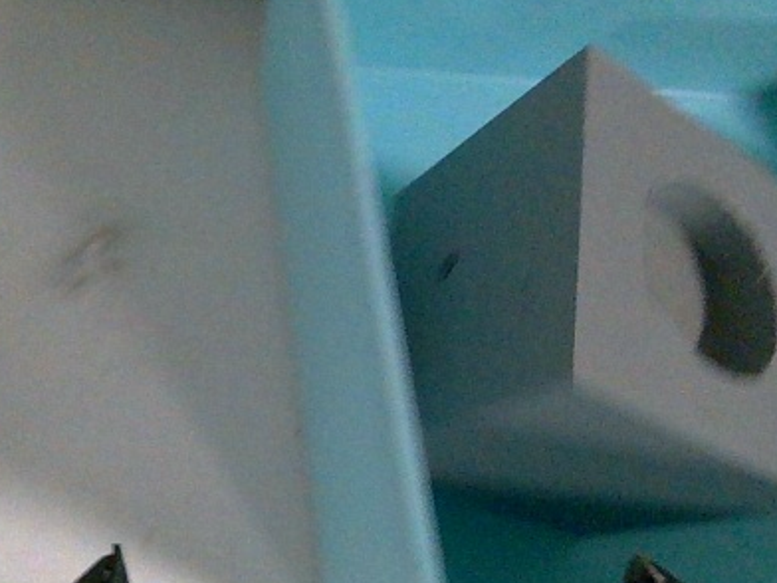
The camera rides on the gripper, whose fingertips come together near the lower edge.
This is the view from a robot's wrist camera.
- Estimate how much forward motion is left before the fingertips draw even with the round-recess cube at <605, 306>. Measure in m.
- ~0.089 meters
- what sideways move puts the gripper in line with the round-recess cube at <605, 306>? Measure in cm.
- Right 6.4 centimeters
